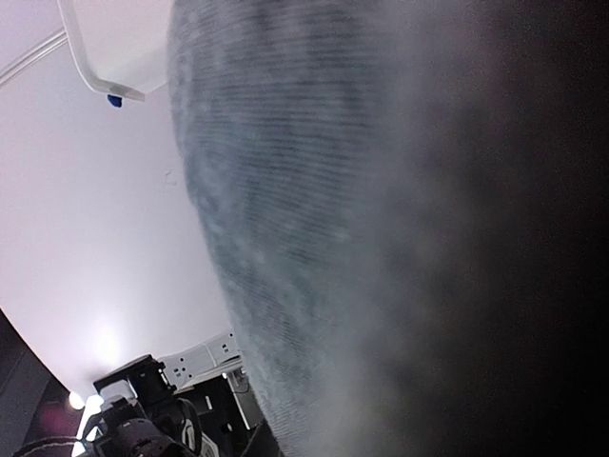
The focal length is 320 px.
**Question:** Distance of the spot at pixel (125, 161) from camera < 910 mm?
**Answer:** yes

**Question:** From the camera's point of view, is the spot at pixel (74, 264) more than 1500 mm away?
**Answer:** no

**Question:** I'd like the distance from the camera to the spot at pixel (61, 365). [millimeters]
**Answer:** 797 mm

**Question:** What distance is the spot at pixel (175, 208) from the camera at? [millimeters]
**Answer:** 752 mm

